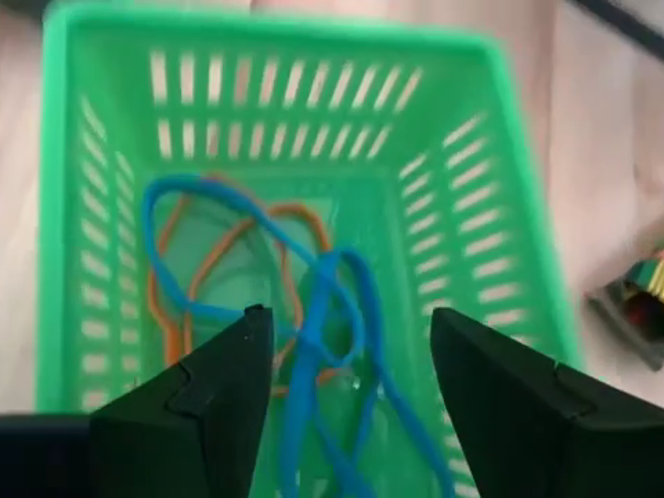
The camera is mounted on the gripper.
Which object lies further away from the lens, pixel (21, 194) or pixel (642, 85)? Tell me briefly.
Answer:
pixel (642, 85)
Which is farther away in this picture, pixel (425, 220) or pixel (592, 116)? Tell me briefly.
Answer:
Looks like pixel (592, 116).
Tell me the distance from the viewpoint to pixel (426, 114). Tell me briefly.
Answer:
13.6 cm, roughly.
